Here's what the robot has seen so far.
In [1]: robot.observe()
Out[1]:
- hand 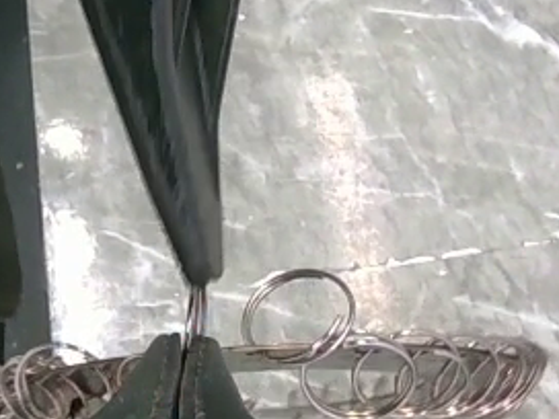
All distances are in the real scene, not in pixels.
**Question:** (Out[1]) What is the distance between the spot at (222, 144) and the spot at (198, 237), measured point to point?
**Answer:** 29.5 centimeters

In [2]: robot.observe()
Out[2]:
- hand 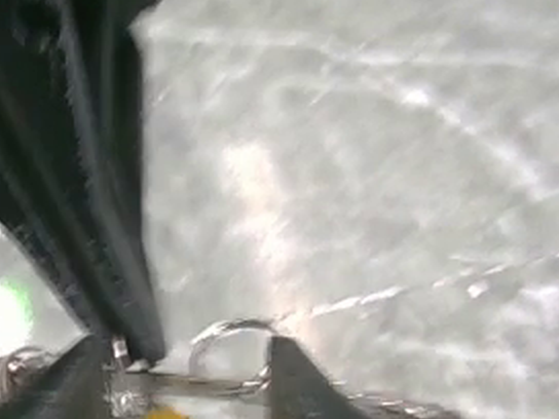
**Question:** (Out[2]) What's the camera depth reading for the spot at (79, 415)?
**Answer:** 11.5 centimeters

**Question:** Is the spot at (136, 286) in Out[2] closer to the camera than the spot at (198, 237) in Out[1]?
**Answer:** no

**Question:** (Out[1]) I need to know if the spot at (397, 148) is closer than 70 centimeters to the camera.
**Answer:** yes

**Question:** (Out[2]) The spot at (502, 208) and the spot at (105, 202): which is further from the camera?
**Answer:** the spot at (502, 208)

